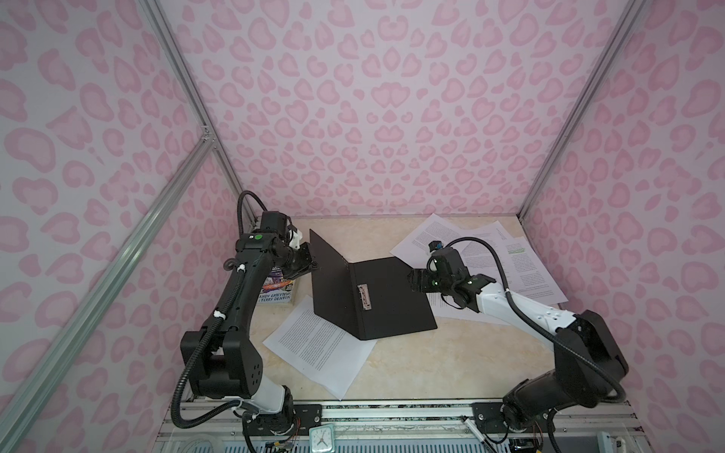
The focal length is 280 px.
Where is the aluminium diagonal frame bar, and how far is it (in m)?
(112, 267), 0.595 m
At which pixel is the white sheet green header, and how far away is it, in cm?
(533, 278), 103.0 cm
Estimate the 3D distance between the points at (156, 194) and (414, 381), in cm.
87.1
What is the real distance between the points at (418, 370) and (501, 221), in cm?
73.9
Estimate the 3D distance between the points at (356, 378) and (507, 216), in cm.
92.7
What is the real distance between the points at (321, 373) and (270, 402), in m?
0.249
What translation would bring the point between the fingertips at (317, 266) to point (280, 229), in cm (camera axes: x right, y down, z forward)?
-6.0, -10.3, -15.4
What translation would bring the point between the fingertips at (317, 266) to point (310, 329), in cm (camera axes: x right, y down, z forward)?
-3.7, 21.0, 7.8
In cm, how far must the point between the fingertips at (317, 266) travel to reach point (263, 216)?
23.7
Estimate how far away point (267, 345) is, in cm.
86.8
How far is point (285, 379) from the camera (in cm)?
82.3
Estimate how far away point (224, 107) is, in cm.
90.4
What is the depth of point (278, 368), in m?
0.838
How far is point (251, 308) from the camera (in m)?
0.507
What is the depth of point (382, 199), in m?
1.206
